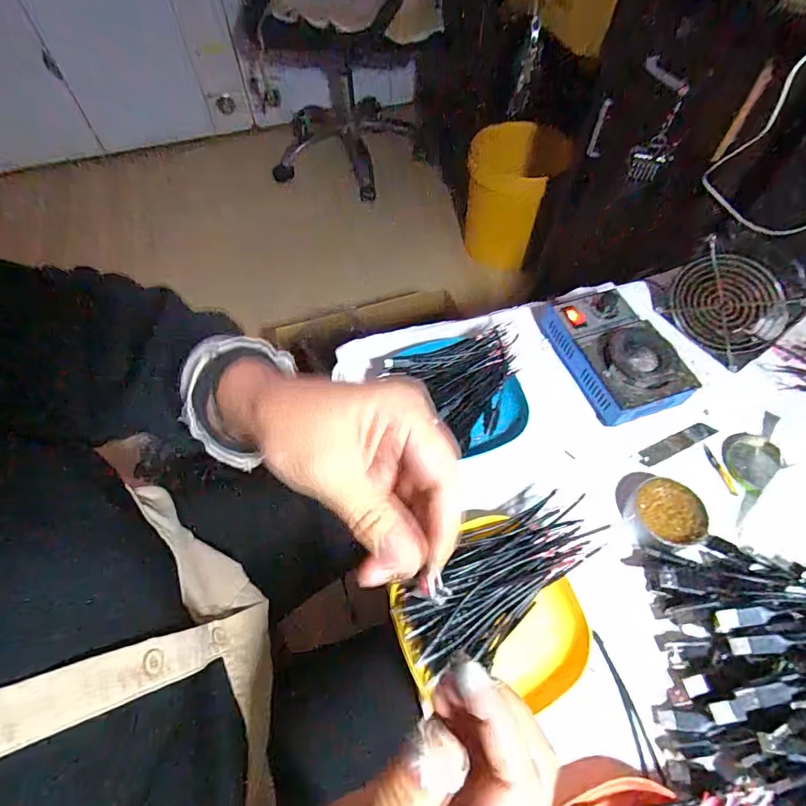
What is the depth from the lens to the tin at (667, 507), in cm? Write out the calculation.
Edge pixels: (637, 485), (704, 538)
Real size parallel to the image plane ≈ 7.8 cm
Apparent size = √((704 - 637)² + (538 - 485)²) = 85 px
Focal length ≈ 450 px
Depth = focal length · real size / apparent size = 450 · 7.8 / 85 = 41.3 cm
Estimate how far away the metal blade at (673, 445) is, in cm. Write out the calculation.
Edge pixels: (639, 462), (710, 426)
Real size parallel to the image plane ≈ 8.2 cm
Apparent size = √((710 - 639)² + (462 - 426)²) = 80 px
Depth = focal length · real size / apparent size = 450 · 8.2 / 80 = 46.1 cm
